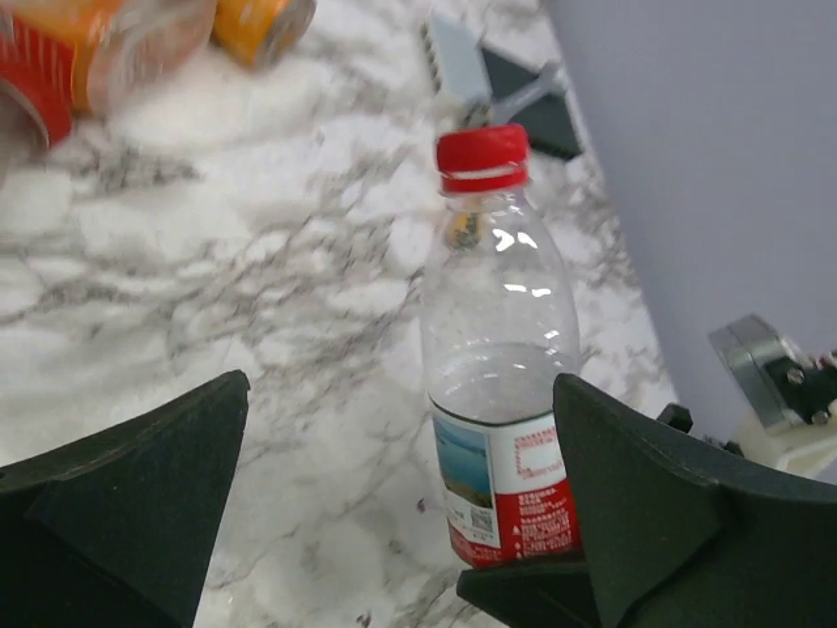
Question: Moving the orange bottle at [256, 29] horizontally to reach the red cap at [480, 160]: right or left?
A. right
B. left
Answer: A

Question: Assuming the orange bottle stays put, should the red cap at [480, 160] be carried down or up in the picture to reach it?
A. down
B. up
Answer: B

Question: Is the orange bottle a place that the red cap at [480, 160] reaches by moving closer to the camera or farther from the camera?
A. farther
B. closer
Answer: A

